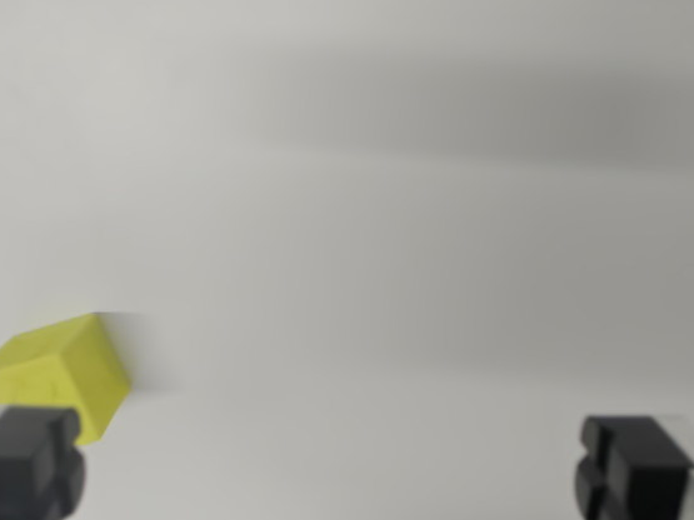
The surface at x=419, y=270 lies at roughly 37 centimetres from the camera.
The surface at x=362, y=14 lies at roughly 32 centimetres from the camera.
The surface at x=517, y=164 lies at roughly 35 centimetres from the camera.
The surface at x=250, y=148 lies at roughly 34 centimetres from the camera.
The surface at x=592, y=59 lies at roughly 33 centimetres from the camera.
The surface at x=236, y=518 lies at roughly 42 centimetres from the camera.
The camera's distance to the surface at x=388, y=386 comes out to 39 centimetres.
